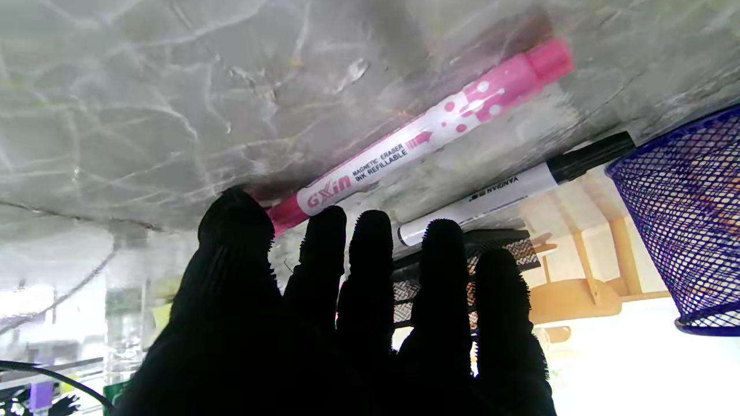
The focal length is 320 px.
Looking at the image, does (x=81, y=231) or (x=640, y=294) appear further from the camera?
(x=640, y=294)

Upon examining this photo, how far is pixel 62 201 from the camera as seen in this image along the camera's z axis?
0.098m

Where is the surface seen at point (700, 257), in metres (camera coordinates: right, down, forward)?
(0.175, 0.023, 0.159)

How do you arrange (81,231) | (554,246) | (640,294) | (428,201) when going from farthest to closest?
1. (554,246)
2. (640,294)
3. (428,201)
4. (81,231)

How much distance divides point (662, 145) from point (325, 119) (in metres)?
0.181

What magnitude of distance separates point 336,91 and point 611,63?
0.085m

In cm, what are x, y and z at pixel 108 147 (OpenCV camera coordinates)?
(-6.4, -1.7, 8.0)

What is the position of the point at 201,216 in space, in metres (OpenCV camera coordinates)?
(-0.066, 0.002, 0.129)

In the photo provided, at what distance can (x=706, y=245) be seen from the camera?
0.514 ft

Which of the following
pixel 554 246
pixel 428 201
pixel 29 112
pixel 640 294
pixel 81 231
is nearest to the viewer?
pixel 29 112

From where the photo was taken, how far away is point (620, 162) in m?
0.183

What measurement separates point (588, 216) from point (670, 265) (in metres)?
0.210

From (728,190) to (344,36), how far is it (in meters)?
0.198

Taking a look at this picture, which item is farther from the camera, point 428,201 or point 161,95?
point 428,201

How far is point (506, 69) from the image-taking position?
80mm

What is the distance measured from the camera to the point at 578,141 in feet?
0.479

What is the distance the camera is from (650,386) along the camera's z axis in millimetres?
371

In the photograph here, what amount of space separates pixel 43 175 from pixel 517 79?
0.128 metres

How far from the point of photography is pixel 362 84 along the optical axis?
0.259ft

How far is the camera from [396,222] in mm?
200

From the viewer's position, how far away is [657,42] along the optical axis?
9.0cm

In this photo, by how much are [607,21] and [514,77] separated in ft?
0.086

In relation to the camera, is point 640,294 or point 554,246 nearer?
point 640,294
